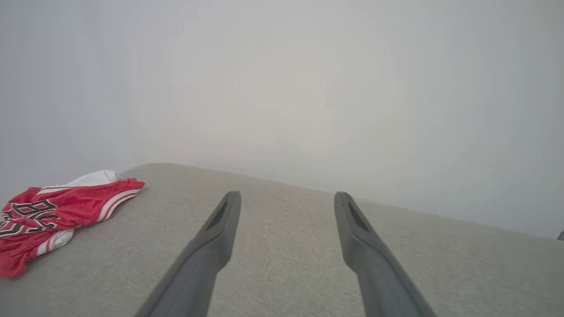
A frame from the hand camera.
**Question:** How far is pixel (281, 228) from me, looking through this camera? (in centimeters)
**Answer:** 34.2

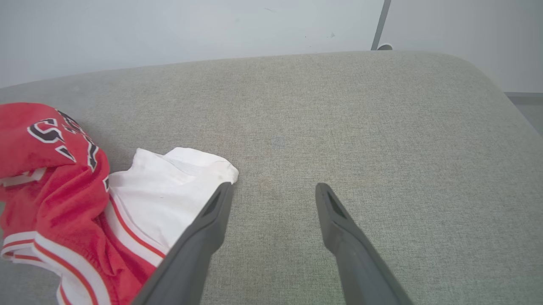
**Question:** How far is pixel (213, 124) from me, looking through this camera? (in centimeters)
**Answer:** 25.9

